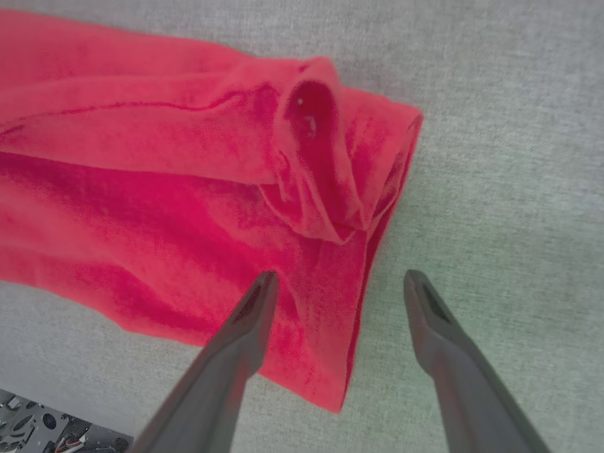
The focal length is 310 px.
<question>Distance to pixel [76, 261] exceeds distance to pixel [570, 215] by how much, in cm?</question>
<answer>By about 5.1 centimetres.</answer>
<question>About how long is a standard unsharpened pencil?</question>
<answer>About 19 centimetres</answer>
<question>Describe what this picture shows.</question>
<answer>A crumpled red cloth lies on a plain grey surface, with two dark gripper fingers reaching in from the bottom and a bit of a black and white patterned item in the lower left corner.</answer>
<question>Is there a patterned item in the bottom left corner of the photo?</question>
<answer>Yes, there is.</answer>
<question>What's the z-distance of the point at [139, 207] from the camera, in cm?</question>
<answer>Approximately 14.2 centimetres.</answer>
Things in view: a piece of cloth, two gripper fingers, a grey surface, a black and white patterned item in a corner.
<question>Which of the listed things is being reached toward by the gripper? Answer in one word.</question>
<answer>Cloth</answer>
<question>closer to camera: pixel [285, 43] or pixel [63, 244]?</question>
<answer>Pixel [285, 43], I think.</answer>
